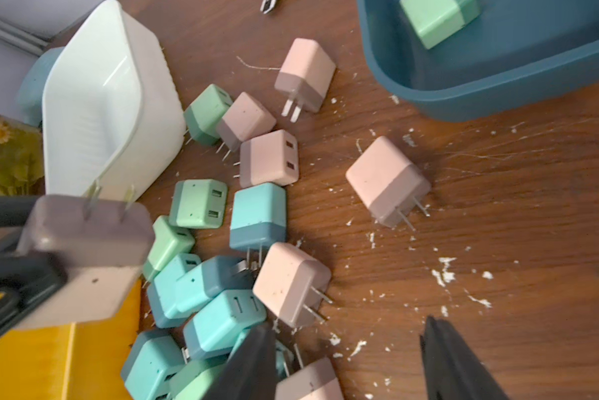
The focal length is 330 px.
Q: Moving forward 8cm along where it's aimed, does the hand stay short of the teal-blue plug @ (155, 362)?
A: yes
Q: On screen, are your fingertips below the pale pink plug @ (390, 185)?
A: Yes.
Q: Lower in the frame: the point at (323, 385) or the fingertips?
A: In the frame, the point at (323, 385) appears lower than the fingertips.
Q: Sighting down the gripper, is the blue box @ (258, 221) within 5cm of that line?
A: no
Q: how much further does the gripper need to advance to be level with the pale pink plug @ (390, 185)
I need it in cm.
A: Roughly 13.3cm ahead of the tips.
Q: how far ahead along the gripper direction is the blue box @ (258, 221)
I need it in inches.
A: It's 6.3in.
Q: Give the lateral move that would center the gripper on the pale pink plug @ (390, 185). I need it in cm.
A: Maybe 3.5cm right.
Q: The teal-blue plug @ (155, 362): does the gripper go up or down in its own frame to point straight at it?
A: Move down.
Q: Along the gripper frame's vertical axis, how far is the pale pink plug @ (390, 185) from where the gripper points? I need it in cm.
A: Move 3.4cm down.
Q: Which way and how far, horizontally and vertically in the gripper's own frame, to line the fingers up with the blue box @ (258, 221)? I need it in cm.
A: Move the gripper 6.6cm left and 8.4cm down.
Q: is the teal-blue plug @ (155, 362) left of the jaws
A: yes
